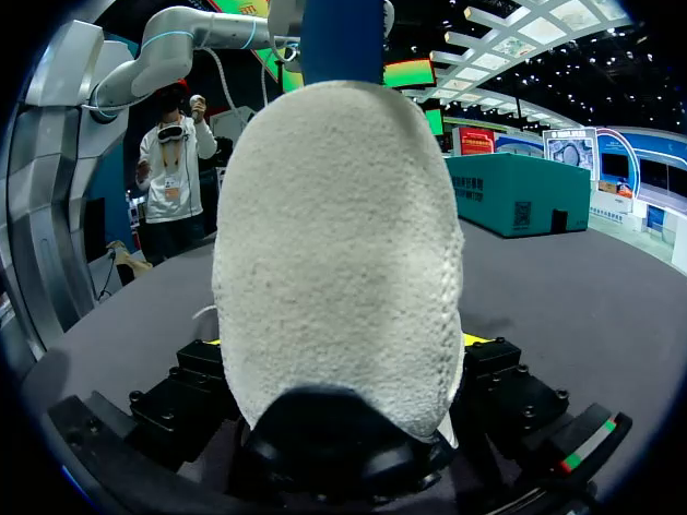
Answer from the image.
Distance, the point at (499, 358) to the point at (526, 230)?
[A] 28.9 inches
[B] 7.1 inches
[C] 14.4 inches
[C] 14.4 inches

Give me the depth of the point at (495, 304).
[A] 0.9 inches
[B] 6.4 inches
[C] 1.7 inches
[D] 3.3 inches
[B] 6.4 inches

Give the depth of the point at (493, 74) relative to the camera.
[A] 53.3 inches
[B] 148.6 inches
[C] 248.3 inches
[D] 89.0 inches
[B] 148.6 inches

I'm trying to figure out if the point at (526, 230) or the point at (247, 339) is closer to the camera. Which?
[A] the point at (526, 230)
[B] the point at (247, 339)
[B] the point at (247, 339)

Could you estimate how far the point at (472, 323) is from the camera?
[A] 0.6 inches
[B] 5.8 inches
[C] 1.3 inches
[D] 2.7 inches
[B] 5.8 inches

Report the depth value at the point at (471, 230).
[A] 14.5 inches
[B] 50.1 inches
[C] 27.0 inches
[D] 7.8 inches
[A] 14.5 inches

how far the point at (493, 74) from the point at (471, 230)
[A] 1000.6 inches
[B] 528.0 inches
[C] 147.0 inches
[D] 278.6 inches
[D] 278.6 inches

